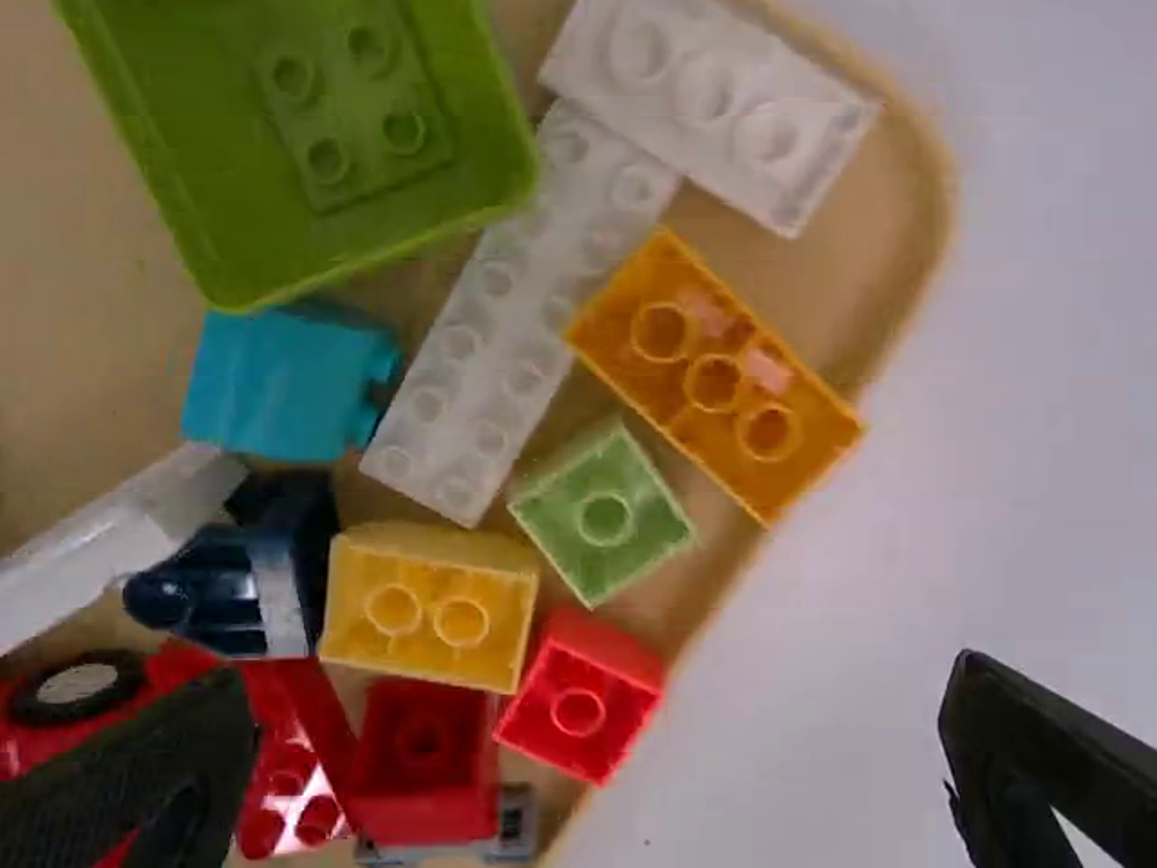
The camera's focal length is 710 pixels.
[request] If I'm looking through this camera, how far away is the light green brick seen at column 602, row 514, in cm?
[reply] Roughly 16.3cm.
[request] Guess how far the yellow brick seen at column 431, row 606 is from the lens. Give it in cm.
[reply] Roughly 16.6cm.
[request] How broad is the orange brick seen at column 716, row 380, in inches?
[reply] Roughly 1.3in.
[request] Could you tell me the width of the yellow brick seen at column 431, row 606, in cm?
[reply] Roughly 4.8cm.
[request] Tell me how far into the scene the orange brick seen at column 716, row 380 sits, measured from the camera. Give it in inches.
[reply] Roughly 6.1in.
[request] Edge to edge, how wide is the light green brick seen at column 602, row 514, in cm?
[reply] Roughly 3.3cm.
